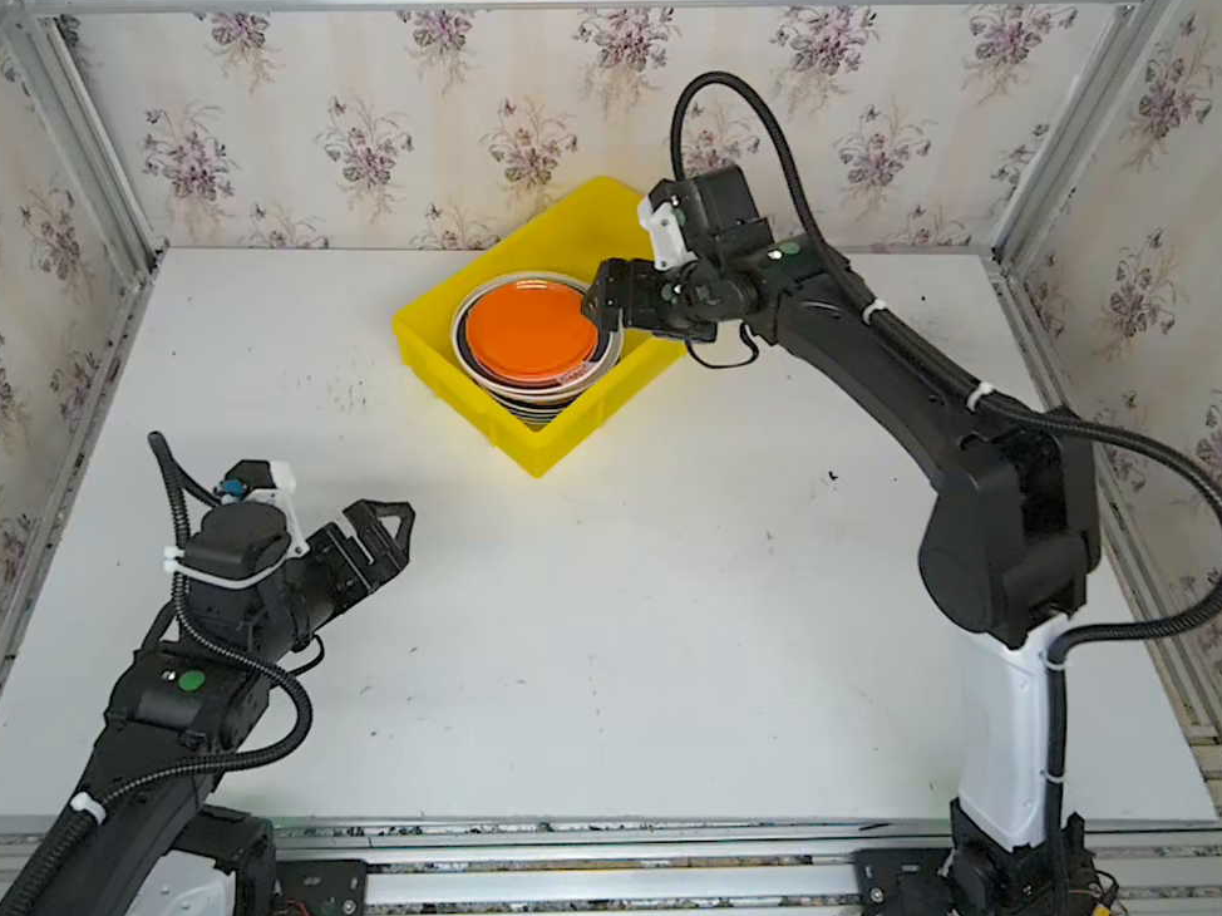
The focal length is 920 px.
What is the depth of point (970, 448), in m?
0.547
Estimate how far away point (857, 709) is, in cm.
85.9
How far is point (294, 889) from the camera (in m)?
0.745
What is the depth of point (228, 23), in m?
1.066
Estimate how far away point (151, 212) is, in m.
1.226
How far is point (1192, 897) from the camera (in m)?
0.770
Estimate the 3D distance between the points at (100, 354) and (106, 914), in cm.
82.5
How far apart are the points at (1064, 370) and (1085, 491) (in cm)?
72.0
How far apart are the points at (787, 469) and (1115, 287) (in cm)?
46.1
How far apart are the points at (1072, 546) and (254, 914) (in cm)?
61.0
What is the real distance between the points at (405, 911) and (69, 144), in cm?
89.5
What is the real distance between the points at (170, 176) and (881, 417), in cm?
96.3
